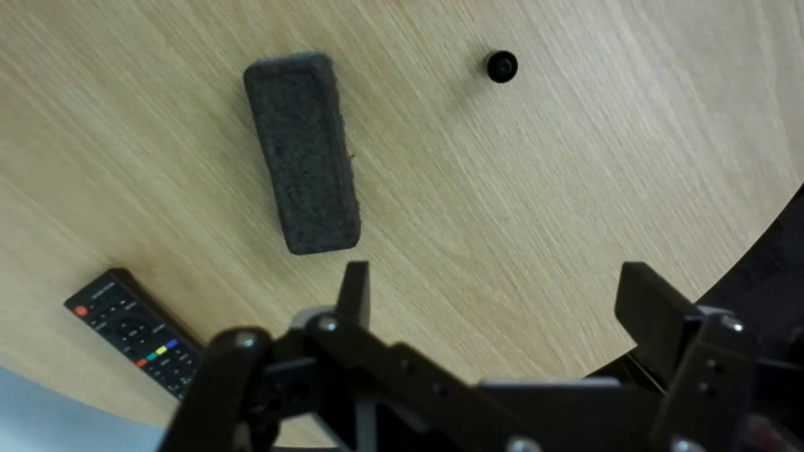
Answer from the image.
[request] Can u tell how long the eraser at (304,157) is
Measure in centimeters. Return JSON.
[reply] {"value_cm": 13}
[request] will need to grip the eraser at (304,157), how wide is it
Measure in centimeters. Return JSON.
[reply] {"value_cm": 5}
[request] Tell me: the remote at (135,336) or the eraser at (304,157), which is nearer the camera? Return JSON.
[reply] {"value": "eraser"}
